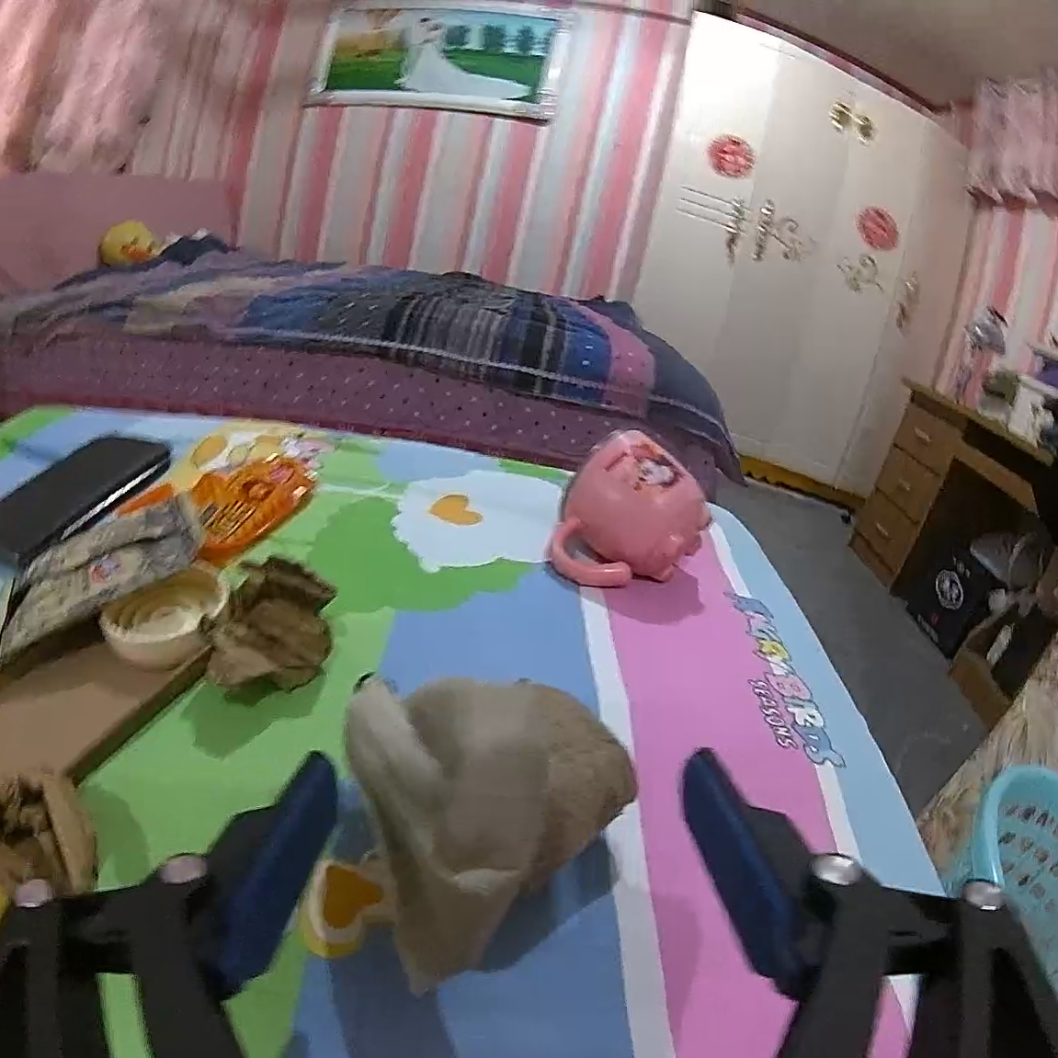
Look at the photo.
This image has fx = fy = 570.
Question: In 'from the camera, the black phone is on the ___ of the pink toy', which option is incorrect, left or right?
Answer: right

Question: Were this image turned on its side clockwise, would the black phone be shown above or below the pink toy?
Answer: above

